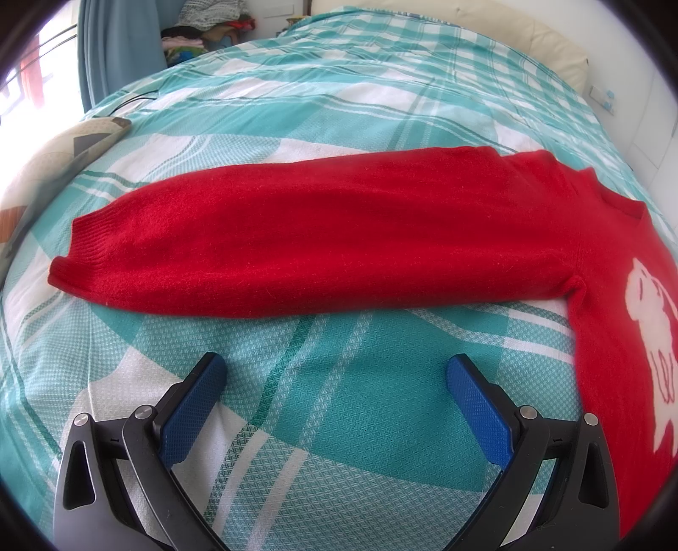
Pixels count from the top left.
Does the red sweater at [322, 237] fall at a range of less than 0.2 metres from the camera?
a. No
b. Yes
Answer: b
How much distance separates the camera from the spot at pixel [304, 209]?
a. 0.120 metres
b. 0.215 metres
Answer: a
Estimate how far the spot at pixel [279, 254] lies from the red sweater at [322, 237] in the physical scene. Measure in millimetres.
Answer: 20 millimetres
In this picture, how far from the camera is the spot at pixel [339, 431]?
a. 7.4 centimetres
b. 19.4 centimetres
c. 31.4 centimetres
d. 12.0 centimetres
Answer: a
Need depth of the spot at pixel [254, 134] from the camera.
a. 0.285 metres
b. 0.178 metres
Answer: b
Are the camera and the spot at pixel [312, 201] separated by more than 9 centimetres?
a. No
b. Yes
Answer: b
